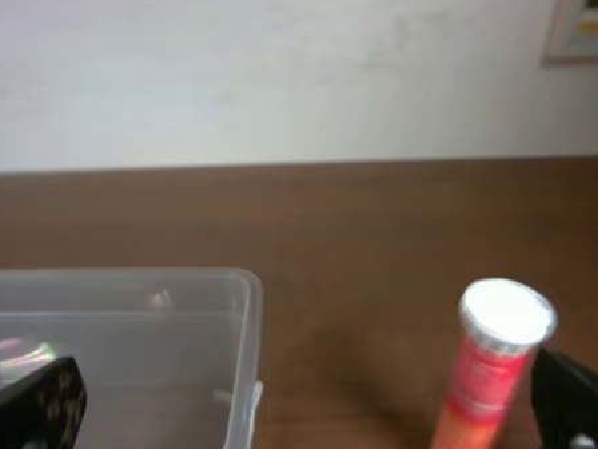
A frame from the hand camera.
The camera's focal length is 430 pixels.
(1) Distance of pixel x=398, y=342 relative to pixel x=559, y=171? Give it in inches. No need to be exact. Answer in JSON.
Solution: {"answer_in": 16}
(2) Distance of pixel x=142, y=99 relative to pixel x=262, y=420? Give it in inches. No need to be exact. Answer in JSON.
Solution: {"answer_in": 18}
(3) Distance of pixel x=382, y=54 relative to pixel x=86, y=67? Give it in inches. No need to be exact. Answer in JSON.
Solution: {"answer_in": 15}
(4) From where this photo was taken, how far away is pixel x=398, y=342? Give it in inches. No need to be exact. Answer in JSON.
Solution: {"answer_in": 13}
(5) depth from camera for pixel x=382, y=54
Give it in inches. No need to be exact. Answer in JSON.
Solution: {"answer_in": 22}
